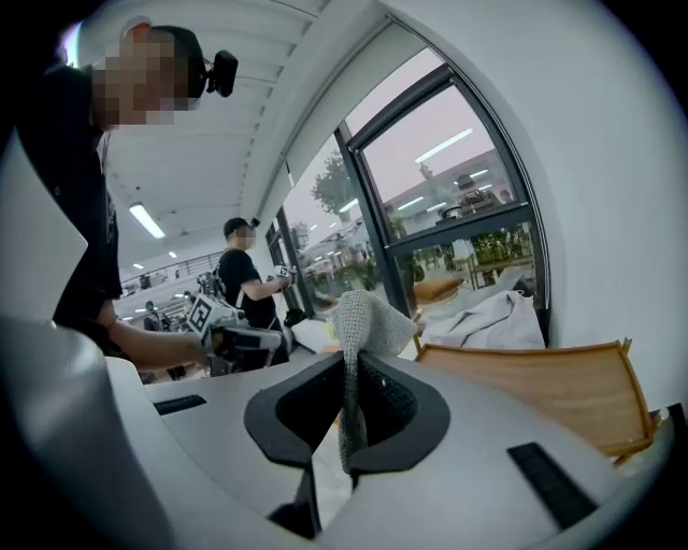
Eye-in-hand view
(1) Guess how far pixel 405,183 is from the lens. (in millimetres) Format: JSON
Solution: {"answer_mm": 901}
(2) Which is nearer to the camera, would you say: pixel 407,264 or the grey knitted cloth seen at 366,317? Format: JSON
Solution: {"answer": "grey knitted cloth seen at 366,317"}
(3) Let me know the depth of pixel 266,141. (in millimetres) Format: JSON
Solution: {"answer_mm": 1450}
